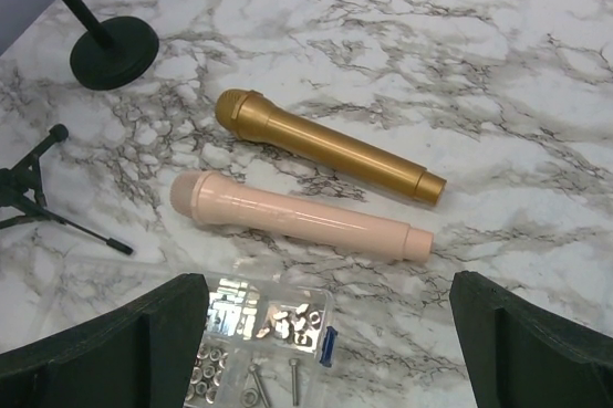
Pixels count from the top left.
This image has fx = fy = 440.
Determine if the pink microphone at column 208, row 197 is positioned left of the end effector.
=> Yep
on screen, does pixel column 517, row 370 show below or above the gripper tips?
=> Below
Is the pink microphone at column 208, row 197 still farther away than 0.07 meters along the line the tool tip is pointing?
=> Yep
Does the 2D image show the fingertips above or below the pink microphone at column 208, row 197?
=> Below
